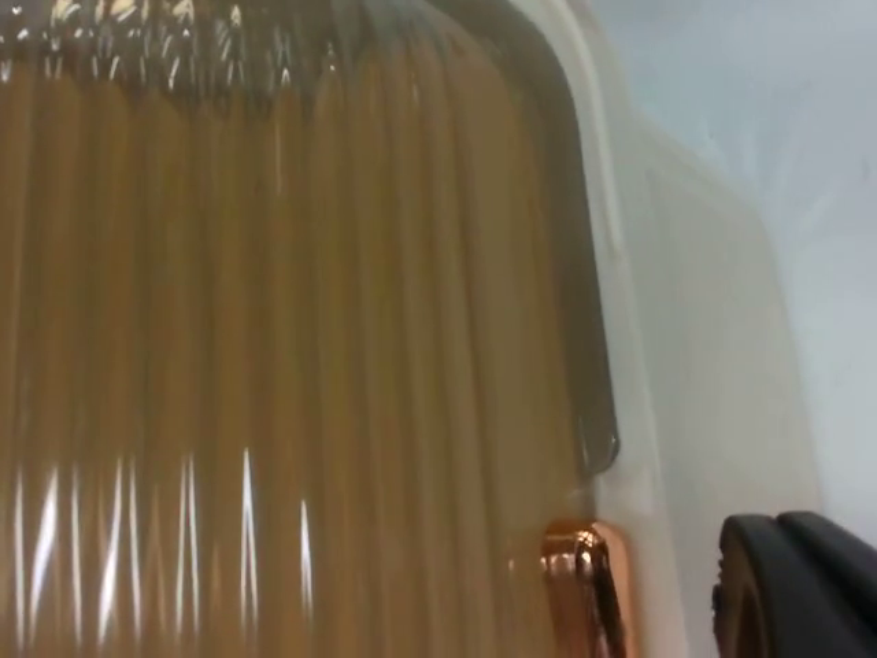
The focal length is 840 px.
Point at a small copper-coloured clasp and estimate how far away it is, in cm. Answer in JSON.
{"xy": [588, 577], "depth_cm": 16.2}
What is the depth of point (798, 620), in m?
0.088
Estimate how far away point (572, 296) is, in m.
0.177
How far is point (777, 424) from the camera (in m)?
0.249
